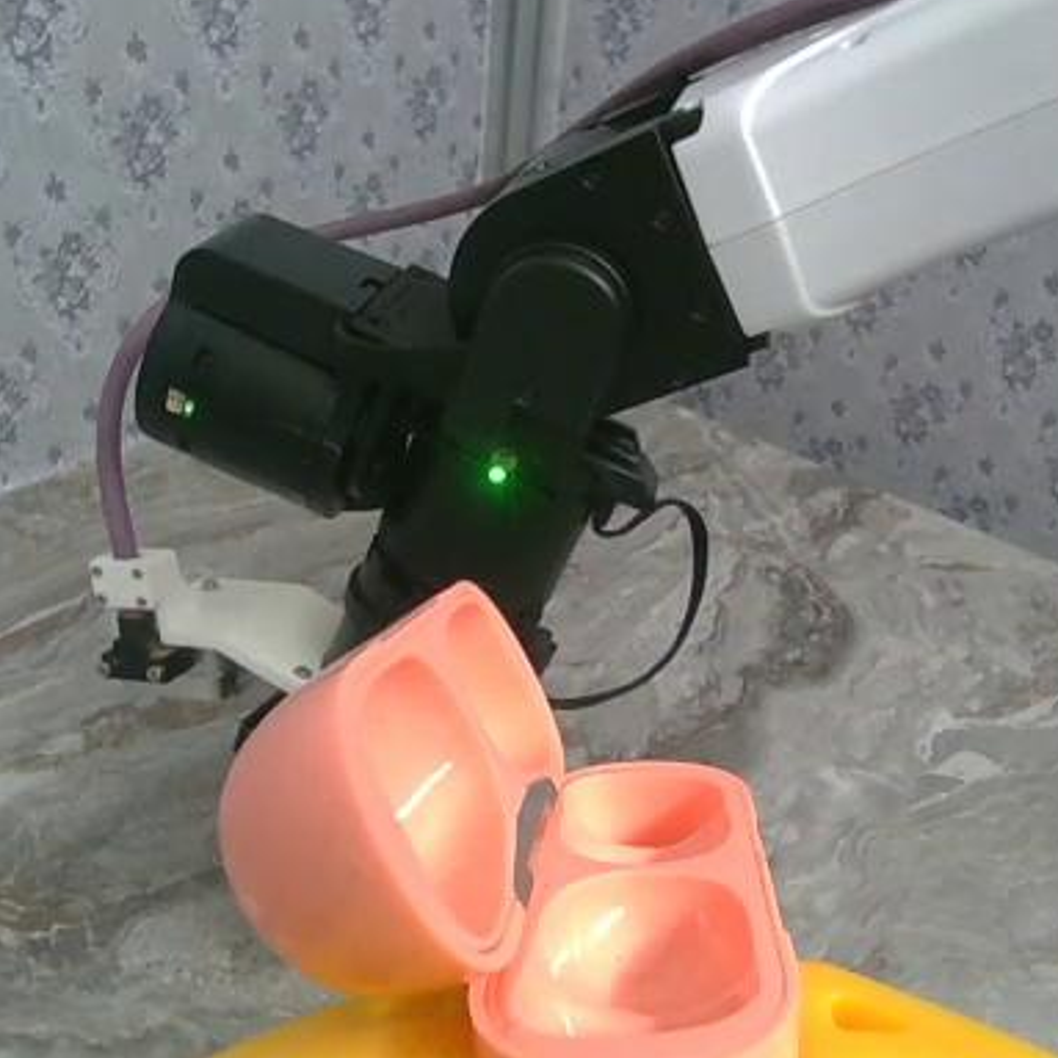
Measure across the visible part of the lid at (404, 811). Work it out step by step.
True size ≈ 2.1 cm
Edge pixels: (319, 681), (505, 965)
Size in pixels = √((505 - 319)² + (965 - 681)²) = 339 px
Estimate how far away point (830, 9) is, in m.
0.26
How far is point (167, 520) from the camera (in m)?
0.59
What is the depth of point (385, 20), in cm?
70.8
